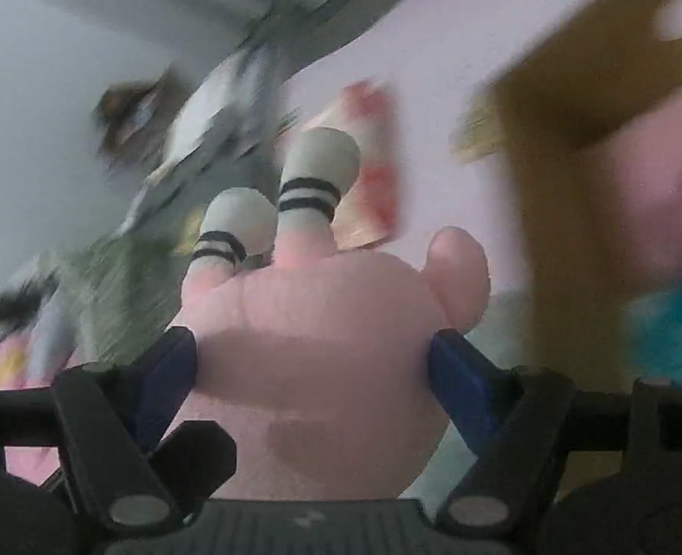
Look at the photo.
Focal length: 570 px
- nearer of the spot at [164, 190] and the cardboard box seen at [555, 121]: the cardboard box seen at [555, 121]
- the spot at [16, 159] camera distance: 251.1 centimetres
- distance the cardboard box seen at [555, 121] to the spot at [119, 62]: 277.0 centimetres
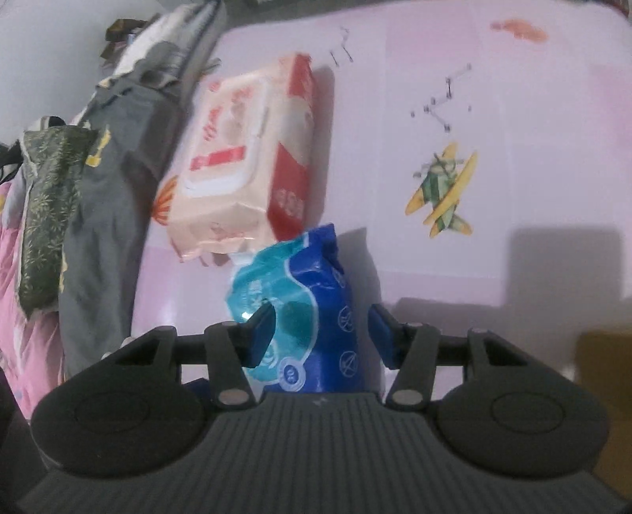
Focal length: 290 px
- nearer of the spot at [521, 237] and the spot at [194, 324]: the spot at [521, 237]
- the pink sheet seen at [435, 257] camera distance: 18.3 centimetres
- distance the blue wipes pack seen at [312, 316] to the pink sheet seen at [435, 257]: 8.8 centimetres
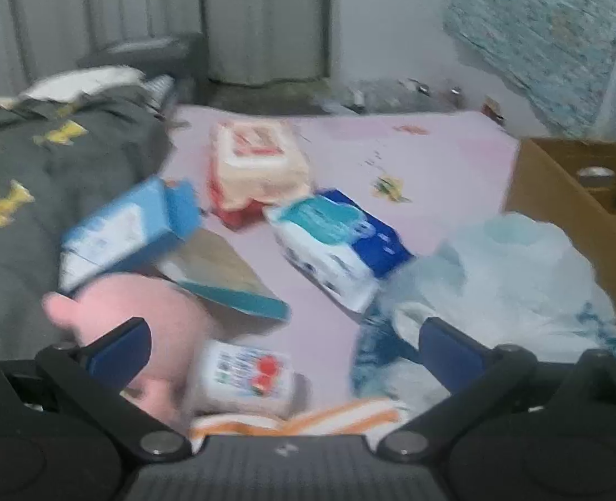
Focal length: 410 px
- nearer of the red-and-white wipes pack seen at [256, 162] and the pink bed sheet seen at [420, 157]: the red-and-white wipes pack
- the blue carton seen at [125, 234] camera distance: 30.7 centimetres
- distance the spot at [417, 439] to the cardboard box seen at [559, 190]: 34.2 centimetres
